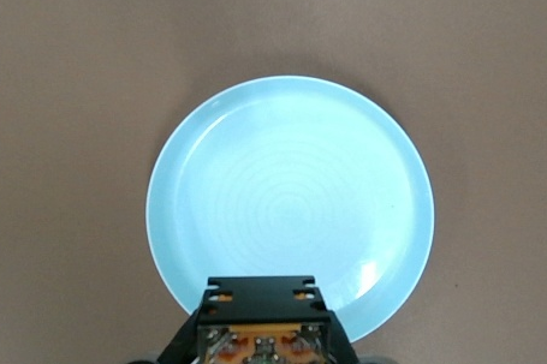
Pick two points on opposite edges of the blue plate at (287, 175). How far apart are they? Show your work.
Physical size ≈ 18.5 cm
Opposite edges: (152, 177), (433, 227)
Apparent size = √((433 - 152)² + (227 - 177)²) = 285 px
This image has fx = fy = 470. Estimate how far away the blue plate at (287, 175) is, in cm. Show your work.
Distance from the camera = focal length × physical size / apparent size = 470 × 18.5 / 285 = 30.5 cm
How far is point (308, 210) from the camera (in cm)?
31.6
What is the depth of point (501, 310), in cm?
32.7
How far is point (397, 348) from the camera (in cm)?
33.5
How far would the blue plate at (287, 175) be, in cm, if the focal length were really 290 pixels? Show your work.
Distance from the camera = focal length × physical size / apparent size = 290 × 18.5 / 285 = 18.8 cm
